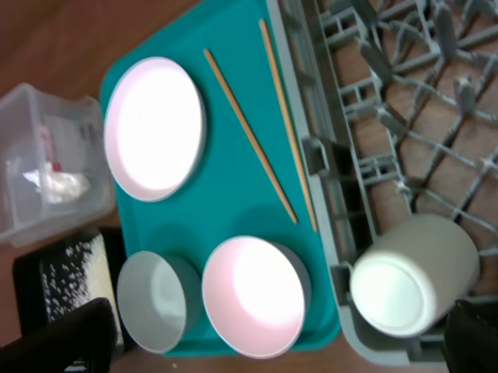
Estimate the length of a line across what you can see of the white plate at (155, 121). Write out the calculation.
True span ≈ 18.4 cm
Opposite edges: (154, 58), (154, 200)
Span in the image = 200 − 58 = 142 px
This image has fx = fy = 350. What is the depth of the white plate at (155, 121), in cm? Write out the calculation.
Distance = focal length × true span ÷ span in the image = 350 × 18.4 ÷ 142 = 45.4 cm
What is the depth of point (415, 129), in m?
0.312
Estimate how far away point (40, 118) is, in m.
0.442
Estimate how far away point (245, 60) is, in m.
0.403
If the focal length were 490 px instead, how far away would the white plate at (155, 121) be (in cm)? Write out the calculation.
Distance = focal length × true span ÷ span in the image = 490 × 18.4 ÷ 142 = 63.5 cm
